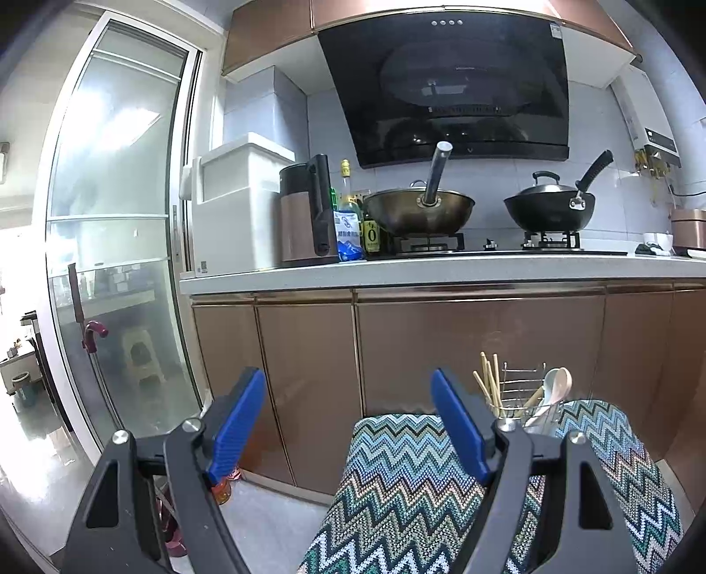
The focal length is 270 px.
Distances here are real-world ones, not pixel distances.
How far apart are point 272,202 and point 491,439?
0.722 meters

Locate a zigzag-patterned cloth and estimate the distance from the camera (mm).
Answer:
[414,481], 361 mm

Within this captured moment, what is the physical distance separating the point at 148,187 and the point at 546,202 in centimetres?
129.8

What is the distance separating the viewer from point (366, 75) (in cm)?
69.2

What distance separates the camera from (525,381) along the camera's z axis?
1.559 ft

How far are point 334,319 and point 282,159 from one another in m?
0.517

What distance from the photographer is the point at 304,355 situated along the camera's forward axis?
2.073 feet

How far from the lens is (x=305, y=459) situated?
2.325 ft

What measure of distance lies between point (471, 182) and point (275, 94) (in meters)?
0.851

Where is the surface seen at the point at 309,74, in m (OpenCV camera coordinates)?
(-0.174, -0.979, 0.884)

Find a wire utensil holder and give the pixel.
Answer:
(522, 390)

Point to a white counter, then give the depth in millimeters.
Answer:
[441, 268], 490 millimeters

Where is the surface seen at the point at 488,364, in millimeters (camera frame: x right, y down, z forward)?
(223, 107, 385)

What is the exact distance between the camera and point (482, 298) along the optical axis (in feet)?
1.572

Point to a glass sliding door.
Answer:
[114,247]

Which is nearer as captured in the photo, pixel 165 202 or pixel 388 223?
pixel 388 223

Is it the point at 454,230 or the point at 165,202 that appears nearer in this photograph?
the point at 454,230

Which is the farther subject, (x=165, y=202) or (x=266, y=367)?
(x=165, y=202)

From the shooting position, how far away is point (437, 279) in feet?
1.626

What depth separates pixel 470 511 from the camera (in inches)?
10.77

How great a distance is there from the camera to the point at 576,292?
408mm
